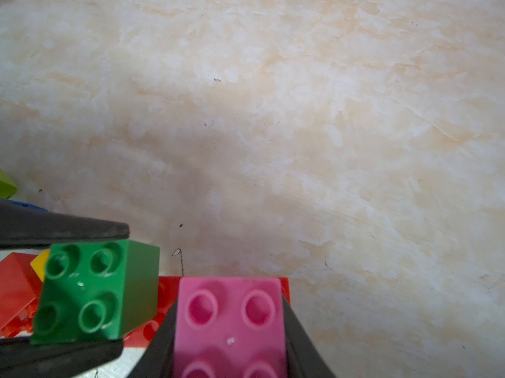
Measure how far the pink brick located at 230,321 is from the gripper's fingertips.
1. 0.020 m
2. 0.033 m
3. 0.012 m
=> 2
